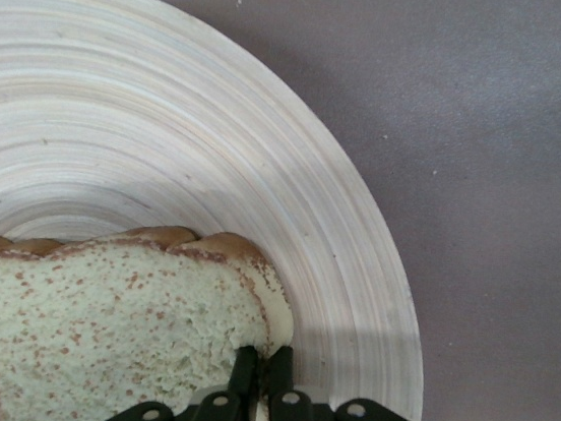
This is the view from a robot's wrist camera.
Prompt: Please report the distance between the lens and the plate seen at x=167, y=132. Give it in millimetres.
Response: 150 mm

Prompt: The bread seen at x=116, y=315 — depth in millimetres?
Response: 142 mm

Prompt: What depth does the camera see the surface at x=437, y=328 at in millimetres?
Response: 170 mm

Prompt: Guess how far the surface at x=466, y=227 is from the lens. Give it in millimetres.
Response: 163 mm

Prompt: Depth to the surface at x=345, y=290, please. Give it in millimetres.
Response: 149 mm

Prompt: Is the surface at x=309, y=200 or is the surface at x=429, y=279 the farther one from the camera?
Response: the surface at x=429, y=279

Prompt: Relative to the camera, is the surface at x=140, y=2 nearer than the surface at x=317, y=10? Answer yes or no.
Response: yes

